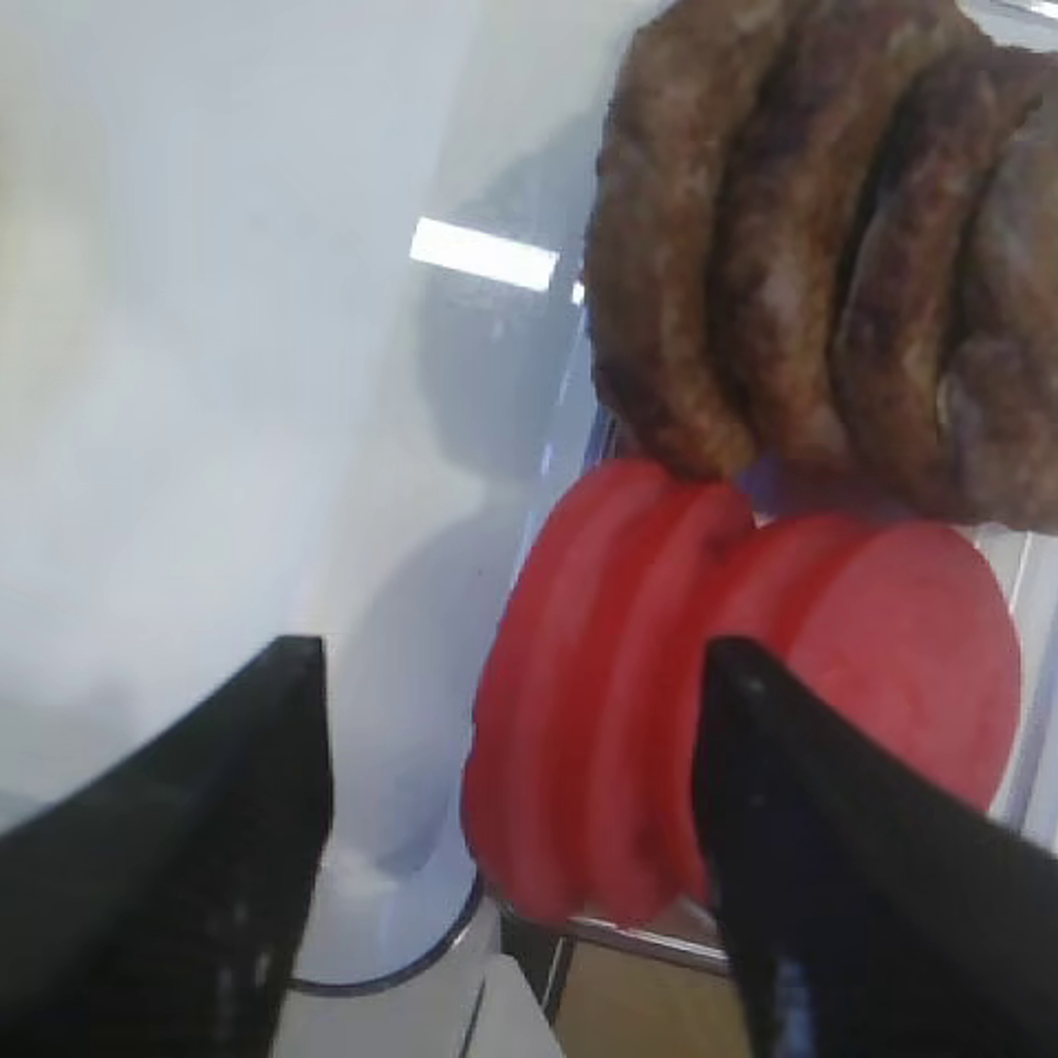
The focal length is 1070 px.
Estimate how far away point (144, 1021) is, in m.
0.066
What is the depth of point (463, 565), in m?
0.240
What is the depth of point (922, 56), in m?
0.186
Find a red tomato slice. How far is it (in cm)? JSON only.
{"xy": [560, 583], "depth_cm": 16.9}
